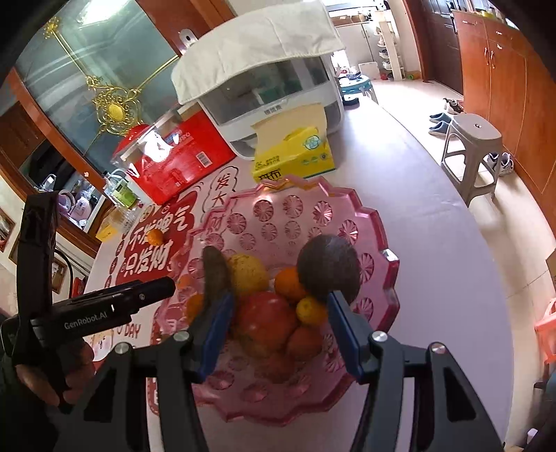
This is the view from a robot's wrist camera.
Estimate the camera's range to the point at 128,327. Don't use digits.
thirty-five centimetres
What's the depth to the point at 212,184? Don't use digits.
forty-eight centimetres
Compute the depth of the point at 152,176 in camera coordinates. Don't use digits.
forty-seven centimetres
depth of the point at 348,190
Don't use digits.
twenty-one centimetres
